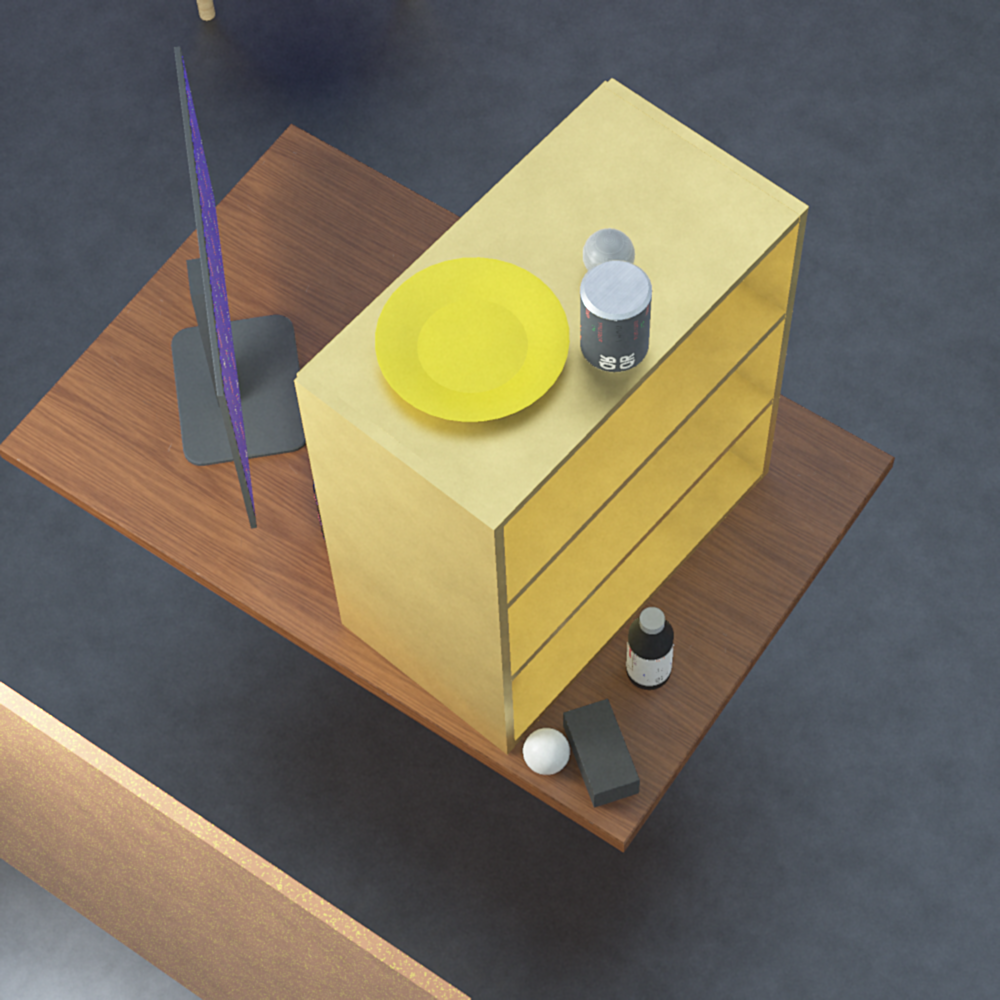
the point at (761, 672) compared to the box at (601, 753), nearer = the box at (601, 753)
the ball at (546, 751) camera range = 285 cm
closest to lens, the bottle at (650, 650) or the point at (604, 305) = the point at (604, 305)
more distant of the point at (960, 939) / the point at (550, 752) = the point at (960, 939)
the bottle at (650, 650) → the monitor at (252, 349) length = 74 cm
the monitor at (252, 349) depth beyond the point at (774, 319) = 46 cm
